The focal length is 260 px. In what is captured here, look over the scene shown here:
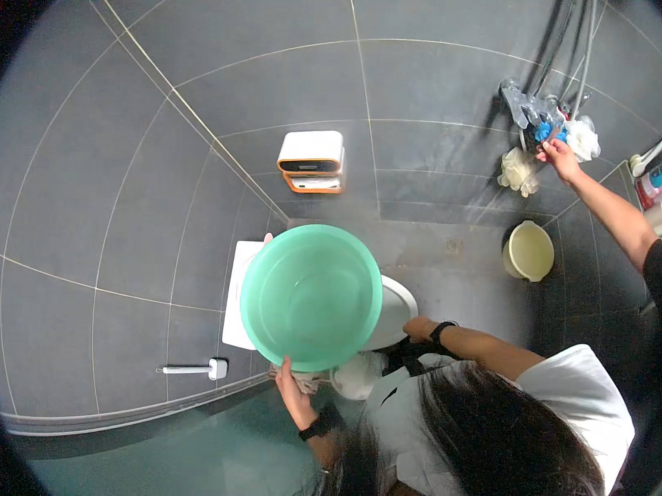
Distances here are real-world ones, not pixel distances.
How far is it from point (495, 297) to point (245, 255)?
54.28 inches

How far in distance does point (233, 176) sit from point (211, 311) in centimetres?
58.1

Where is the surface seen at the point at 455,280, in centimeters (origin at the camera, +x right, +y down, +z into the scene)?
(75.0, 19.8, 139.4)

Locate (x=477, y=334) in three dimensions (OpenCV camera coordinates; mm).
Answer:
(268, 162, 394)

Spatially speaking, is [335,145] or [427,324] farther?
[335,145]

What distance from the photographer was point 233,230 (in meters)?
1.089

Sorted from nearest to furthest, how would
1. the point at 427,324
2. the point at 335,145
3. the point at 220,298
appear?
the point at 427,324 < the point at 335,145 < the point at 220,298

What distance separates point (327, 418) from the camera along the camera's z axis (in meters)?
0.431

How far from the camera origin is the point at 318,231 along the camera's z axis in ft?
1.953

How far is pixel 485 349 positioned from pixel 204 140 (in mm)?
1081

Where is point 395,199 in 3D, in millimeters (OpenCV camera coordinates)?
(327, -251, 1264)

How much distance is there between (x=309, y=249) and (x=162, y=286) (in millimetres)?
518

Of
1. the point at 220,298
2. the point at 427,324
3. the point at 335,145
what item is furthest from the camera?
the point at 220,298

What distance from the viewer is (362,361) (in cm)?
111.4

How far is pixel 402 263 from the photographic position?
149.3 centimetres

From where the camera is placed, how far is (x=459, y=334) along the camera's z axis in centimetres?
43.6

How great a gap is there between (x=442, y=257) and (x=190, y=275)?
4.428 feet

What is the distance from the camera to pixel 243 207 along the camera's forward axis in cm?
116.1

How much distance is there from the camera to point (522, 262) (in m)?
1.143

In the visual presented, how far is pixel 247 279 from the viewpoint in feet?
1.990

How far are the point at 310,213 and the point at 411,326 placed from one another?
1.066 metres

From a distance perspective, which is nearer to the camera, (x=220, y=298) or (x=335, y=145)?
(x=335, y=145)

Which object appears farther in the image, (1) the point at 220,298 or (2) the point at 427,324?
(1) the point at 220,298
